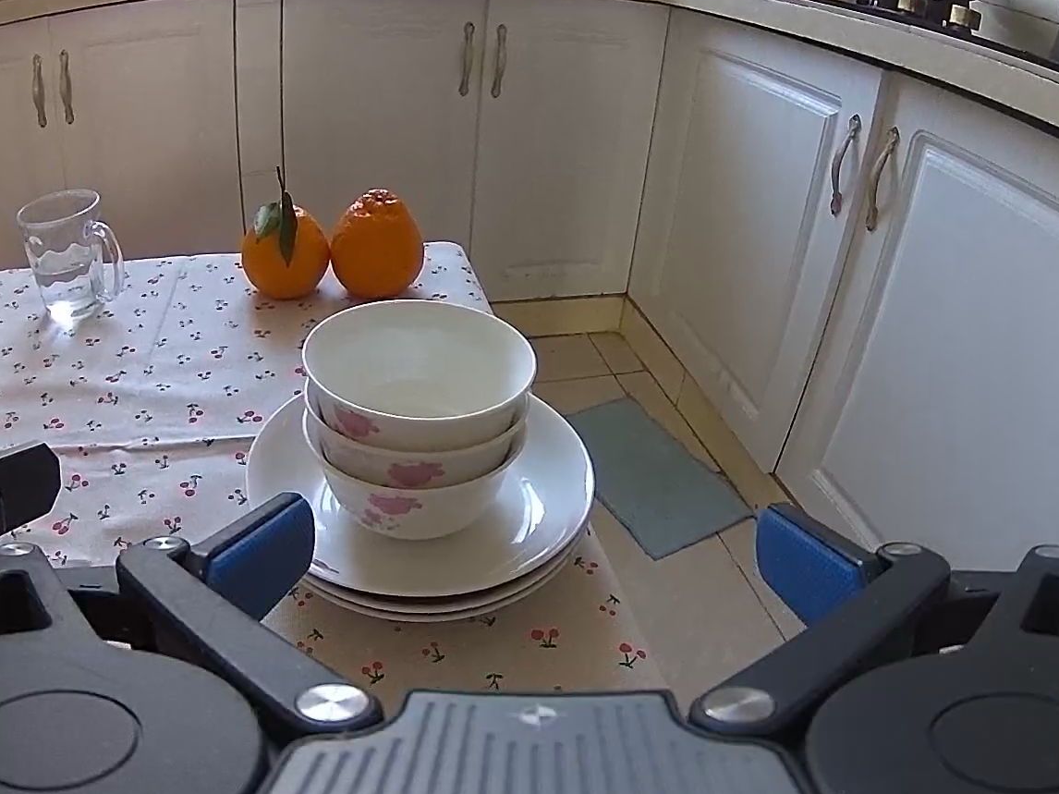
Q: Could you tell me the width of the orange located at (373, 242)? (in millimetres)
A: Around 82 millimetres
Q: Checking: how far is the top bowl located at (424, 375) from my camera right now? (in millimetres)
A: Around 347 millimetres
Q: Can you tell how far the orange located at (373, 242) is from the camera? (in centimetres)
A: Around 55.9 centimetres
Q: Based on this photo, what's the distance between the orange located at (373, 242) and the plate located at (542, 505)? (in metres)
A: Around 0.297 metres
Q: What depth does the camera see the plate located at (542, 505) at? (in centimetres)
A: Around 36.0 centimetres
